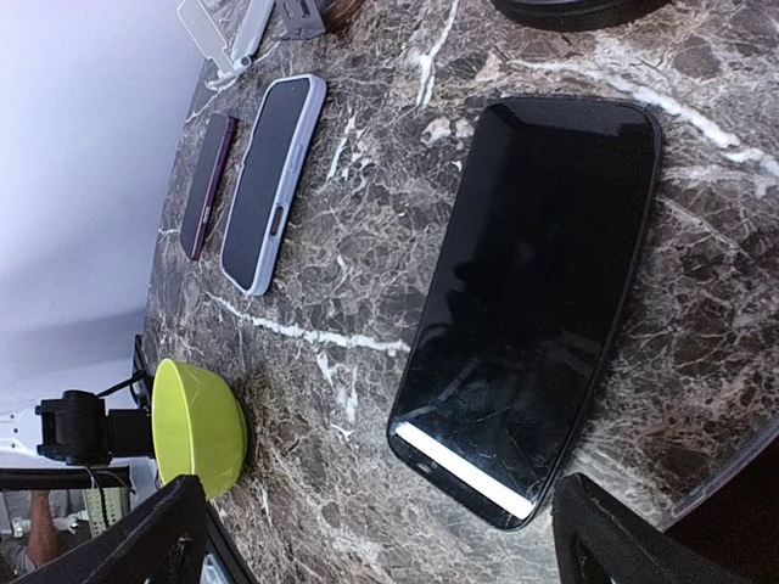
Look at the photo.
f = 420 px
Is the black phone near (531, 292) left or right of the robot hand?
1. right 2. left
1
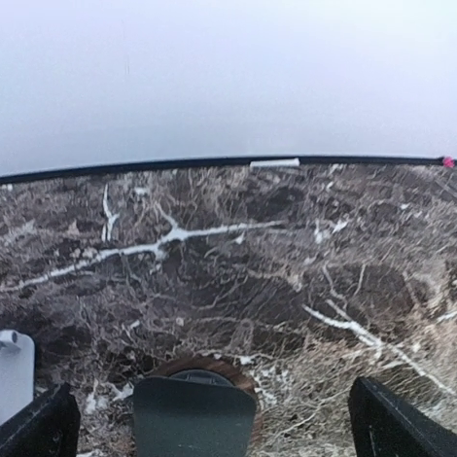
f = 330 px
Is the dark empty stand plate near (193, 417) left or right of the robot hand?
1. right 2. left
2
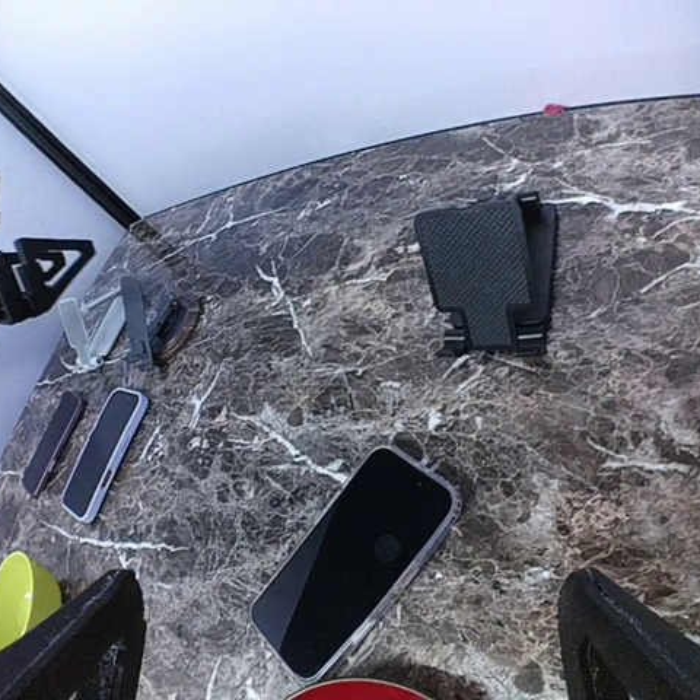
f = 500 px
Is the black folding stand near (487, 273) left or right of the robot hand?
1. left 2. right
2
